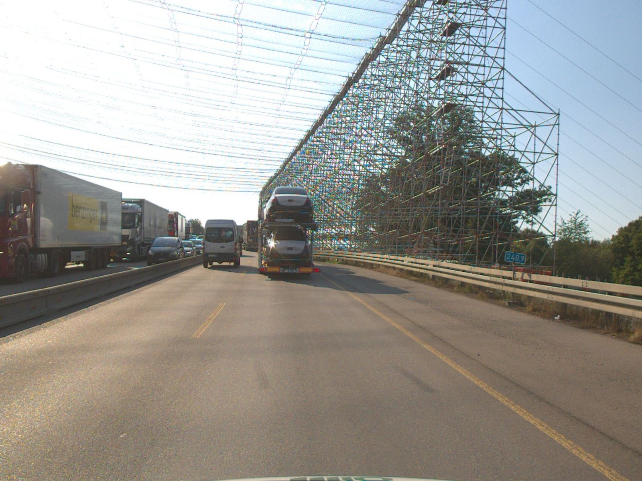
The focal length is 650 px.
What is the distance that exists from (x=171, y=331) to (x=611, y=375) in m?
6.89

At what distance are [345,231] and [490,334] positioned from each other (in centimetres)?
4897

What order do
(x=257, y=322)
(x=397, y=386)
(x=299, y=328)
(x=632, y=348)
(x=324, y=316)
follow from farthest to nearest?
(x=324, y=316) → (x=257, y=322) → (x=299, y=328) → (x=632, y=348) → (x=397, y=386)

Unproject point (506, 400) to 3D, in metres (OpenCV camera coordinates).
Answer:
(1.89, 1.56, 6.68)

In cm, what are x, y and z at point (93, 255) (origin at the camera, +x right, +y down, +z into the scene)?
(-1094, 72, 3094)

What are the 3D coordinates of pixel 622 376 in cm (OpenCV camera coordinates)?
(371, 159, 806)

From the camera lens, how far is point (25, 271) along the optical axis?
21935mm

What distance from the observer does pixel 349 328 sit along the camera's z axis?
12.1 m

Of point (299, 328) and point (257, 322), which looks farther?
point (257, 322)

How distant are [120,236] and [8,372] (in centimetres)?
2974

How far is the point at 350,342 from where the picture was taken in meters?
10.4

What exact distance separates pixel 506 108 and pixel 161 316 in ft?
81.5

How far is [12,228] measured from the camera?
20.8 m

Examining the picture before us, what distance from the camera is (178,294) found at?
747 inches

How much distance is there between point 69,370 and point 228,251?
27797 mm

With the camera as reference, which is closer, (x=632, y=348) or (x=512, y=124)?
(x=632, y=348)

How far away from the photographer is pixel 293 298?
1859 cm

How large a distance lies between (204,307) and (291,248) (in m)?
11.3

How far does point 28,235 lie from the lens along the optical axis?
2201 centimetres

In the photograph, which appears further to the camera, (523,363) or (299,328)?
(299,328)

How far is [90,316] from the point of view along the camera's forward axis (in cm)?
1322

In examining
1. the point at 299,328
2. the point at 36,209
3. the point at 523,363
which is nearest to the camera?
the point at 523,363

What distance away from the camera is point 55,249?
24.8 m
